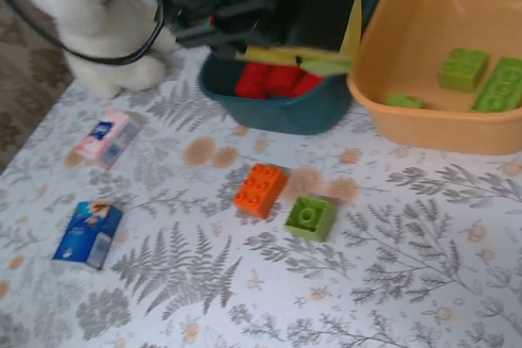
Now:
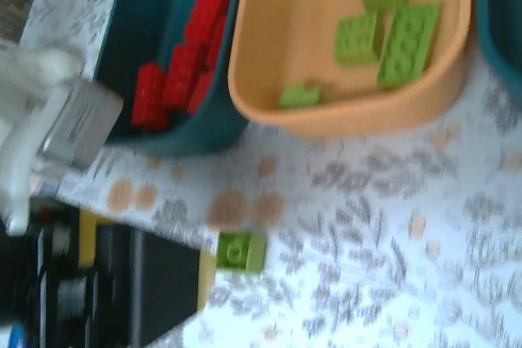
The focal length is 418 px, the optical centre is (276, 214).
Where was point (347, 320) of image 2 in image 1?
[395, 296]
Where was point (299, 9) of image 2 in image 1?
[411, 39]
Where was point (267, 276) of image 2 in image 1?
[328, 245]
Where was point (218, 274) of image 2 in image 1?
[282, 234]
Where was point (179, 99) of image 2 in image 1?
[284, 83]
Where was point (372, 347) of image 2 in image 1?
[413, 323]
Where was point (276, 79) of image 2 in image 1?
[379, 87]
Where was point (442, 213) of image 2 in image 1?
[502, 227]
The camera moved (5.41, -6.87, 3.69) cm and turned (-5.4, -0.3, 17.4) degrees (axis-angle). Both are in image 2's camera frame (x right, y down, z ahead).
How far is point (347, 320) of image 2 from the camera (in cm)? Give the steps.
Match in image 1: (395, 296)
Lens distortion: small
Corrected for the turn = (395, 296) rotated by (5.4, 0.3, -17.4) degrees = (409, 217)
Disparity in y = 217 − 320 = -103 px
Pixels from centre = 217 − 214 = 3 px
Depth = (focal length × move down − pixels from centre × move ahead) / disparity = (418 × (-6.87) − 3 × 3.69) / (-103) = (-2871.66 − 11.07) / (-103) = -2882.73 / (-103) = 28.0 cm
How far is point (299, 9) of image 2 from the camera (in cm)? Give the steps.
Match in image 1: (411, 39)
Lens distortion: small
Corrected for the turn = (411, 39) rotated by (5.4, 0.3, -17.4) degrees = (353, -44)
Disparity in x = 353 − 299 = 54 px
Pixels from centre = 353 − 276 = 77 px
Depth = (focal length × move right − pixels from centre × move ahead) / disparity = (418 × 5.41 − 77 × 3.69) / 54 = (2261.38 − 284.13) / 54 = 1977.25 / 54 = 36.6 cm
